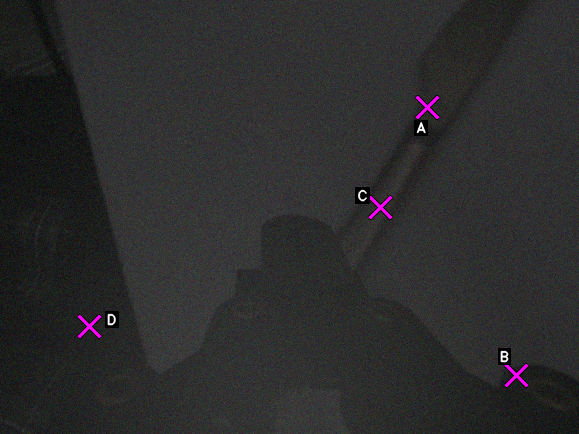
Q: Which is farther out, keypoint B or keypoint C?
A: keypoint C
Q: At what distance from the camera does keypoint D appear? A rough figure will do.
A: roughly 22 centimeters
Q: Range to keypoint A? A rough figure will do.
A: roughly 14 centimeters
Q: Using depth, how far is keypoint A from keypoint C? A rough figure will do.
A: roughly 4 centimeters
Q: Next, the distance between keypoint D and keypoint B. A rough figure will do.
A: roughly 22 centimeters
